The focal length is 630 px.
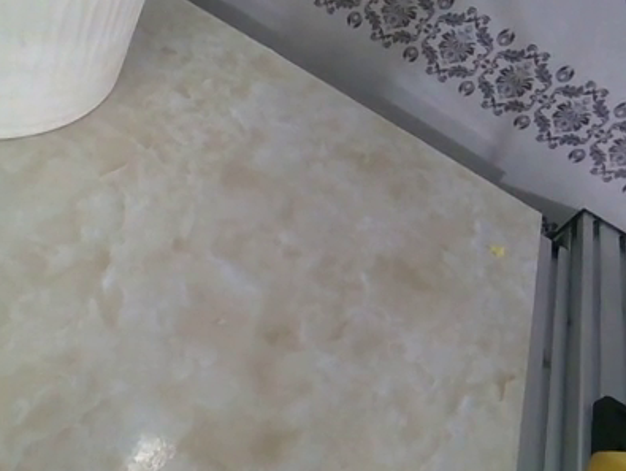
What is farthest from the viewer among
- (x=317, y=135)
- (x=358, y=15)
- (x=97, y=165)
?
(x=358, y=15)

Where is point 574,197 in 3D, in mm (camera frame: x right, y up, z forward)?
(249, 36, 616)

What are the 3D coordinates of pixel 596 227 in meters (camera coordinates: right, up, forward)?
(0.269, 0.007, 0.614)

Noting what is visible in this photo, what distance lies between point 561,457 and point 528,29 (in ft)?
1.105

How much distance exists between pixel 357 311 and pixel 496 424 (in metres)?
0.116

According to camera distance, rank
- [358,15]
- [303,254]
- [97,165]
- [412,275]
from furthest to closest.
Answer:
1. [358,15]
2. [412,275]
3. [303,254]
4. [97,165]

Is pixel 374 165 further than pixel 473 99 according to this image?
No

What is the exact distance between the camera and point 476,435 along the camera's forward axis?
399mm

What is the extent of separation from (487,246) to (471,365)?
124 millimetres

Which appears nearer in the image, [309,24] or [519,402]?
[519,402]

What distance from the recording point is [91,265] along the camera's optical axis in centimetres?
35.4

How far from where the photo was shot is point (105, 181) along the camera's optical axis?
1.300 ft

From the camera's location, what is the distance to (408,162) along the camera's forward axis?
0.549 m

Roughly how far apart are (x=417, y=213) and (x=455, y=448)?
0.194 m

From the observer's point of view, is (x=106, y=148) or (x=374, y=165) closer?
(x=106, y=148)

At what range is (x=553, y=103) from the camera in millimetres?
565

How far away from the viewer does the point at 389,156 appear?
0.543 meters

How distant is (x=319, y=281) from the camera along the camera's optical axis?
1.384ft

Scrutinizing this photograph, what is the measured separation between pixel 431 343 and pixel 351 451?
0.109m

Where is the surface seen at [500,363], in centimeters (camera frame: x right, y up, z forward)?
(13.1, -9.1, 44.7)

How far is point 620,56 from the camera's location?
52.4cm

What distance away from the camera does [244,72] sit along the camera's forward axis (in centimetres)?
52.9

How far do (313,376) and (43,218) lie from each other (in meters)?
0.187
